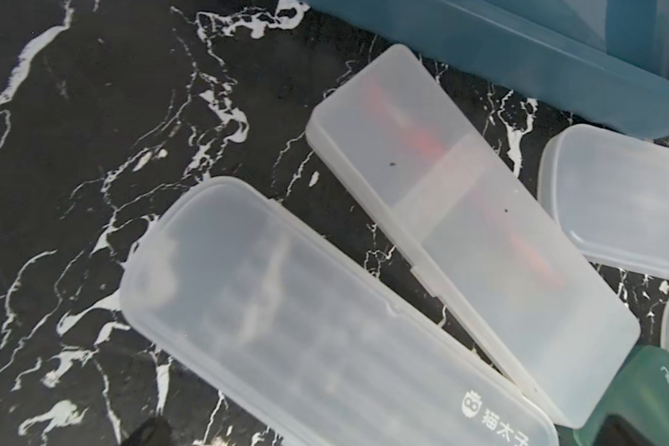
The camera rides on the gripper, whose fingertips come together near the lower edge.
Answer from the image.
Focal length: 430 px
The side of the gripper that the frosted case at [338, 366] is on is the left.
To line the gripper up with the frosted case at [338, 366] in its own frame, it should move 2.3 cm left and 6.9 cm down.
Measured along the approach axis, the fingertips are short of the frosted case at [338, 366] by 8.3 cm.
